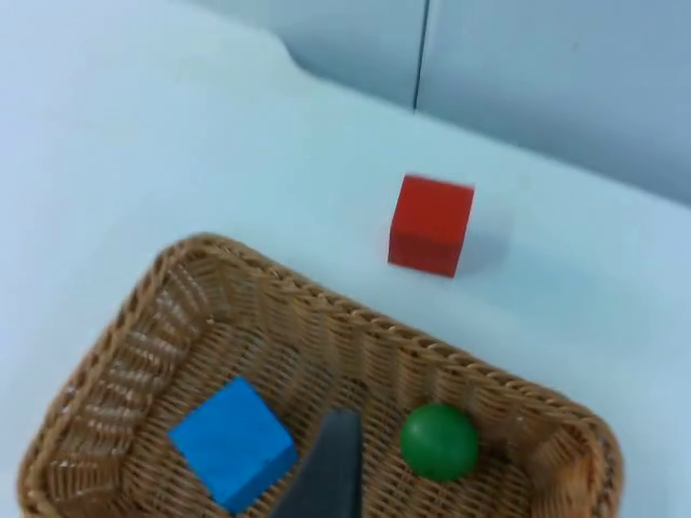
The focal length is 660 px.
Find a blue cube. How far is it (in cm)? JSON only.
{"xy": [239, 448], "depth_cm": 34.6}
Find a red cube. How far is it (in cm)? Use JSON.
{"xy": [433, 209], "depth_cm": 43.7}
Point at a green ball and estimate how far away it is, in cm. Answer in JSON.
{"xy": [439, 445], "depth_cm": 36.5}
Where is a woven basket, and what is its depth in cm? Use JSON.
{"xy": [217, 313], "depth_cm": 43.6}
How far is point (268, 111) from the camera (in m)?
0.539
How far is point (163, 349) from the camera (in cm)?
41.3
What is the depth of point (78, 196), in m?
0.503
